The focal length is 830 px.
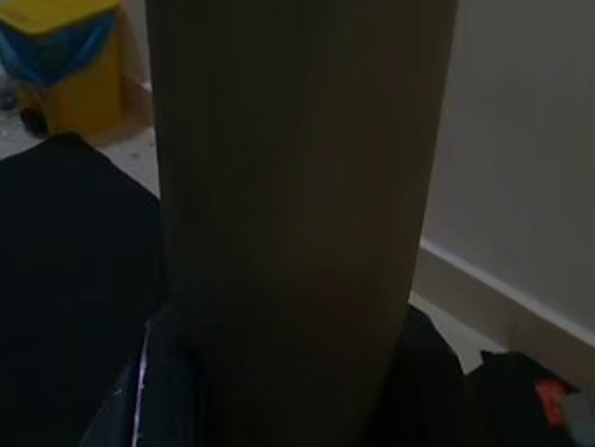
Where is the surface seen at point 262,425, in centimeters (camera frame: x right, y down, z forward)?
(-0.4, 1.9, 8.0)

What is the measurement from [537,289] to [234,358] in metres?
0.994

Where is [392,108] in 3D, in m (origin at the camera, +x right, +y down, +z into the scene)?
(0.007, -0.009, 0.066)

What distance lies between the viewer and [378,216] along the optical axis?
70mm

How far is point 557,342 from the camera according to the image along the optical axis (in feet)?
3.364

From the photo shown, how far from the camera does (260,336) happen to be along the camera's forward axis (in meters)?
0.074

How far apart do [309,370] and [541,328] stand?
100.5 cm

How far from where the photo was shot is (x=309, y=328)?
7.4 centimetres

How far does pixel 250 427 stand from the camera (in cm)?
8.0

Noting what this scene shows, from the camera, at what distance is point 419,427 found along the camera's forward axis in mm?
82

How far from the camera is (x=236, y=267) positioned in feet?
0.234

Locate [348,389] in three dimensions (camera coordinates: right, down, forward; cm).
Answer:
(0.4, 1.5, 7.9)

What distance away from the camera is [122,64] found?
1.576m

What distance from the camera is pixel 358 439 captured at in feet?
0.277

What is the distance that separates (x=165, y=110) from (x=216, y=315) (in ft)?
0.063
